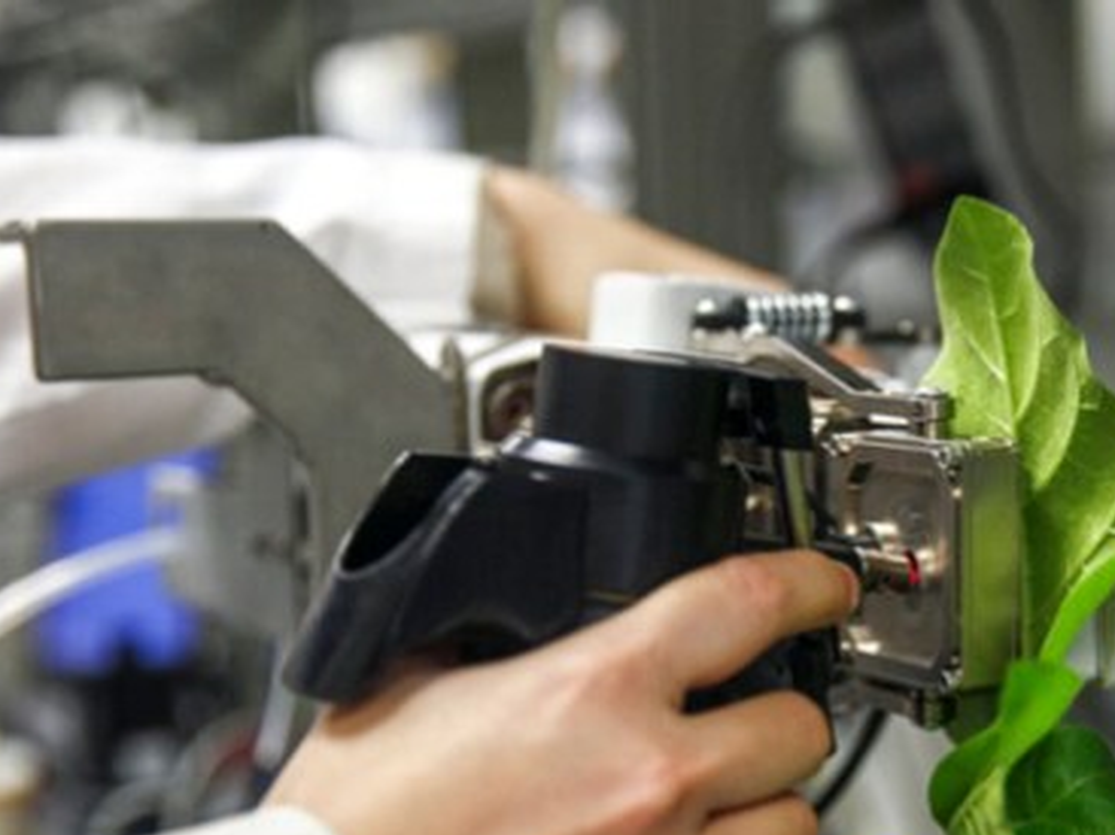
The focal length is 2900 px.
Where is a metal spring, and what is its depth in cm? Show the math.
Position in the image: (785, 317)
Edge pixels: (694, 314), (861, 317)
Span in the image = √((861 − 694)² + (317 − 314)²) = 167 px
True span ≈ 5.1 cm
Depth = focal length × true span / span in the image = 2900 × 5.1 / 167 = 88.6 cm
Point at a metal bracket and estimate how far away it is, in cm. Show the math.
Position in the image: (241, 347)
Edge pixels: (4, 226), (460, 444)
Span in the image = √((460 − 4)² + (444 − 226)²) = 505 px
True span ≈ 14.9 cm
Depth = focal length × true span / span in the image = 2900 × 14.9 / 505 = 85.6 cm
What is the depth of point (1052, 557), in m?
0.771
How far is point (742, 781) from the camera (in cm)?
73.8
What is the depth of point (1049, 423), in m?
0.765
